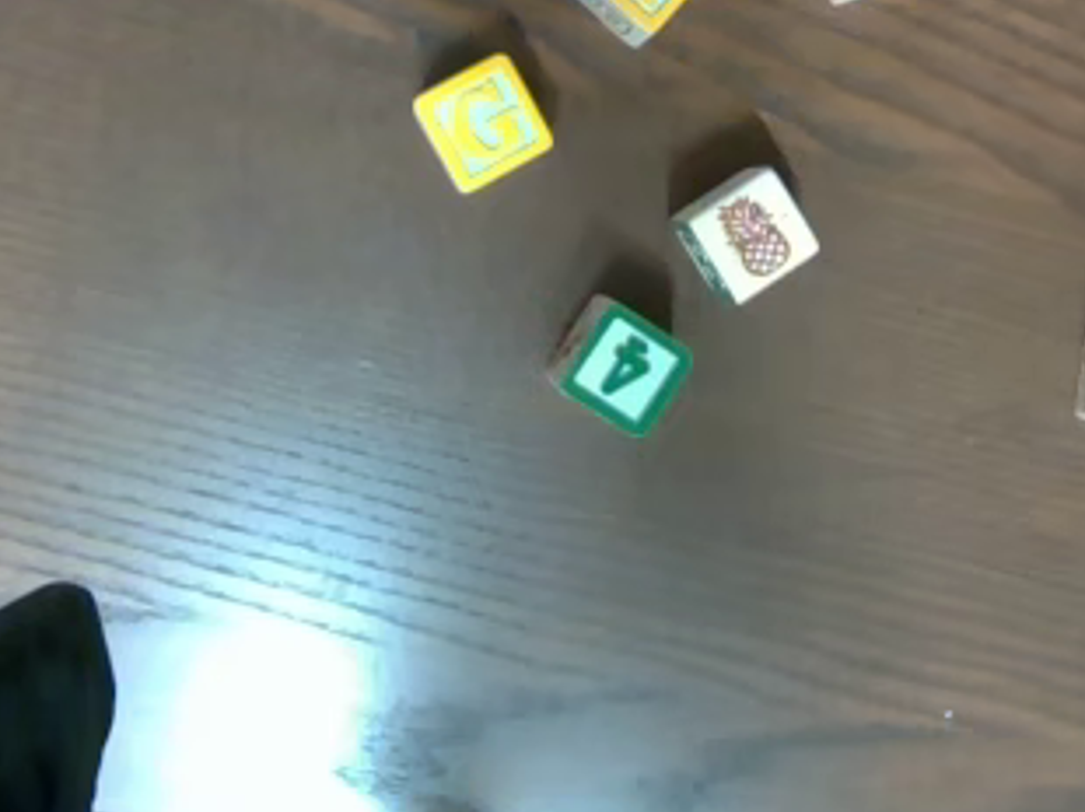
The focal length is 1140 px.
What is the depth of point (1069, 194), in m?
0.384
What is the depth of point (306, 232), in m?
0.338
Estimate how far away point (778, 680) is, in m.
0.371
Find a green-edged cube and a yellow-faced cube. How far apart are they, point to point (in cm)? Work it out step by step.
Green-edged cube: pixel (617, 365), depth ~ 32.7 cm
Yellow-faced cube: pixel (484, 127), depth ~ 31.7 cm
Offset in the image plane ~ 7.7 cm
Depth offset = 32.7 - 31.7 = 1.0 cm
Total distance = sqrt(offset in the image plane**2 + depth offset**2) = sqrt(7.7**2 + 1.0**2) = 7.8 cm
